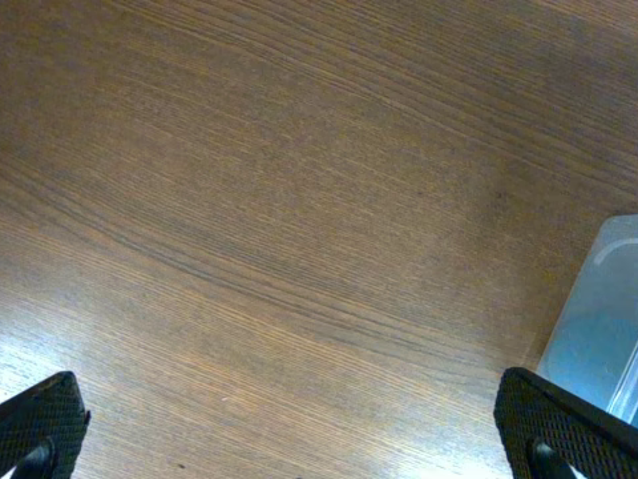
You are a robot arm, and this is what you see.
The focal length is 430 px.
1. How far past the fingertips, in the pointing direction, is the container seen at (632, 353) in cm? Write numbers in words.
nine centimetres
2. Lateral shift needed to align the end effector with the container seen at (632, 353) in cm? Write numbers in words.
right: seventeen centimetres
